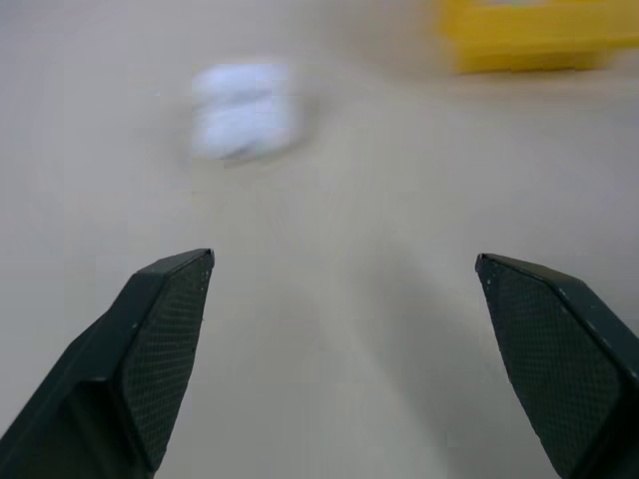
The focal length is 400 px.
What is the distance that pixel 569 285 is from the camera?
0.071 metres

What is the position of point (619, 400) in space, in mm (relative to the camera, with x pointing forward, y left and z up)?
(56, -44, -23)

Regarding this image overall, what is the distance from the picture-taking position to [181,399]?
0.078 metres

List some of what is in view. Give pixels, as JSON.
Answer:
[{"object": "white case", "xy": [244, 107]}]

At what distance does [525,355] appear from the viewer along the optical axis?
3.11 inches

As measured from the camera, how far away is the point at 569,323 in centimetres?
6.6

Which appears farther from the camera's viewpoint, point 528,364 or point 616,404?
point 528,364

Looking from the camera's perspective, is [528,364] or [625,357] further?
[528,364]

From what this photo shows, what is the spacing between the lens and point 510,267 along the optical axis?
0.086 m

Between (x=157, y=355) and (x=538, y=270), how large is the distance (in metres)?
0.074

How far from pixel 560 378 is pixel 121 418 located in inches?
2.86

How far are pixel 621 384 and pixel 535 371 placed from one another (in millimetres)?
20

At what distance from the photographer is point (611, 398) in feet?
0.189

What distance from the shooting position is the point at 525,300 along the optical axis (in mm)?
78

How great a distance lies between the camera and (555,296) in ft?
0.227

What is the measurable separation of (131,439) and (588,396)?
0.072 meters

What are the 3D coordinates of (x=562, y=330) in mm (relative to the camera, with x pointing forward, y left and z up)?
(67, -42, -16)
